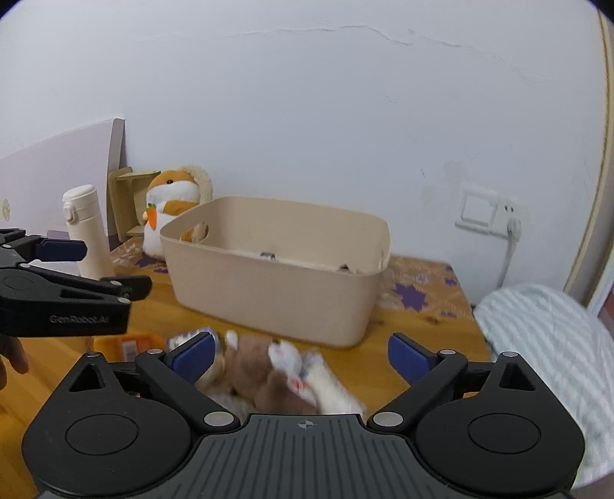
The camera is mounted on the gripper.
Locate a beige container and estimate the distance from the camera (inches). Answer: <269, 286>, 12.2 inches
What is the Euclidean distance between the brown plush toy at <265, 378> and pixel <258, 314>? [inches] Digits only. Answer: 4.4
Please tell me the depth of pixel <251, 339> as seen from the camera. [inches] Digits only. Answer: 10.2
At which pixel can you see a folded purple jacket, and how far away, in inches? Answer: not visible
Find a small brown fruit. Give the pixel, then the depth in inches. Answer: not visible
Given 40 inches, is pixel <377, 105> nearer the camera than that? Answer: yes
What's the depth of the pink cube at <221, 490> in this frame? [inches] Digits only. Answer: pink cube not found
